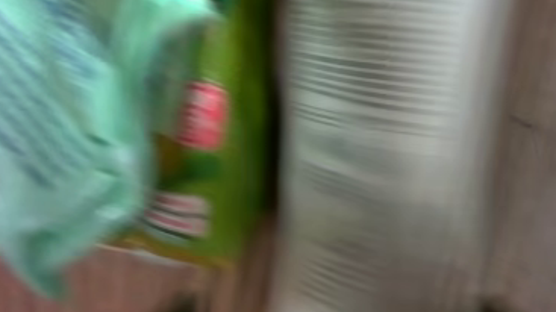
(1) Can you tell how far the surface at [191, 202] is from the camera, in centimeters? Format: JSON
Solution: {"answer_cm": 12.3}
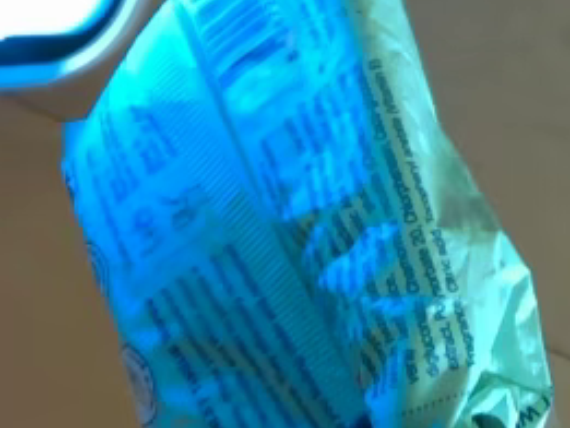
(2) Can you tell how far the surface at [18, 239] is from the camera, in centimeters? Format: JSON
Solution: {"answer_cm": 28.3}
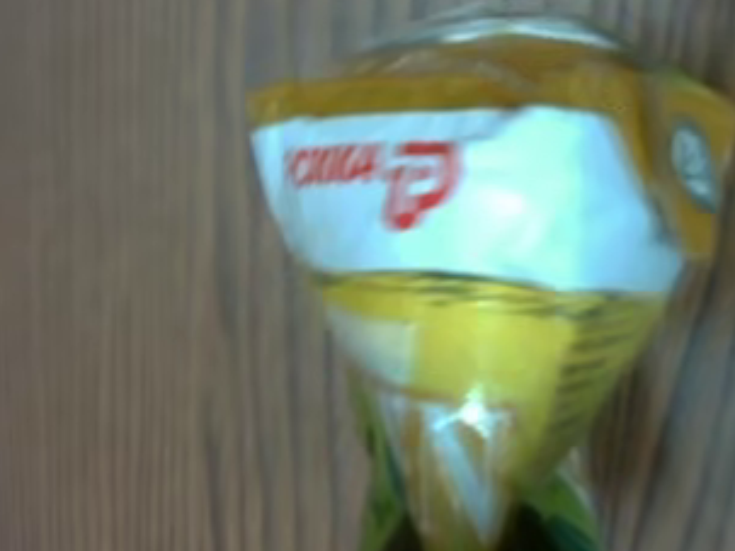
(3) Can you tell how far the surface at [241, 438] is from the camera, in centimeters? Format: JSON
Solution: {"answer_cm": 22.9}
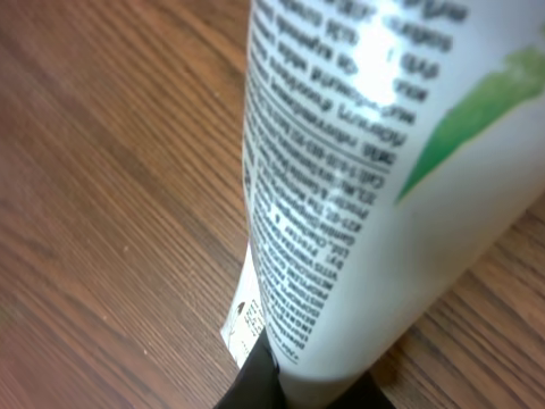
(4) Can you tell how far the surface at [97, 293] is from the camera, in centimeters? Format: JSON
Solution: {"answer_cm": 22.1}
